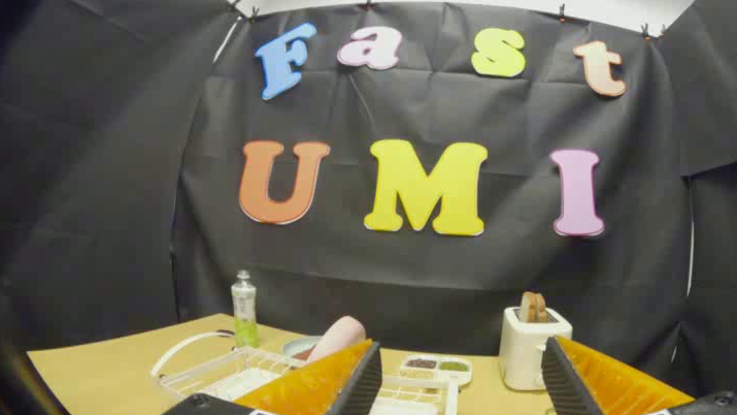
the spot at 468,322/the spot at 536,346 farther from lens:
spot at 468,322
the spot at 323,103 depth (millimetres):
1026
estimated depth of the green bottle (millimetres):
698
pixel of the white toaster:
528,347
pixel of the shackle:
not visible
